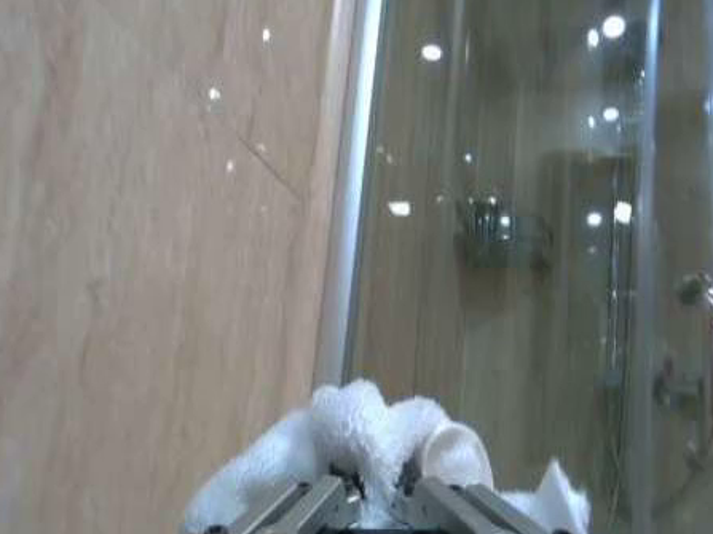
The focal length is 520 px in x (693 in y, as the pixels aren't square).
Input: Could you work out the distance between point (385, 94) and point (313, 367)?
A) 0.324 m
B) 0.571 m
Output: A)
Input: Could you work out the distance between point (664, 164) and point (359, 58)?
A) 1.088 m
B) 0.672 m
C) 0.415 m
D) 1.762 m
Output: C)
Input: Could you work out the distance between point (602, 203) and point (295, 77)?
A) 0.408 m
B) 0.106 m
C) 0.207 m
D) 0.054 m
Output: A)
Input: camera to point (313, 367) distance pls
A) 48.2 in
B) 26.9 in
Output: B)
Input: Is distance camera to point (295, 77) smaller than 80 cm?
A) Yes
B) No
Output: A)
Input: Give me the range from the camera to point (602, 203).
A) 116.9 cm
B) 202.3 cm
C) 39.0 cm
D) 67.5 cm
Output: D)
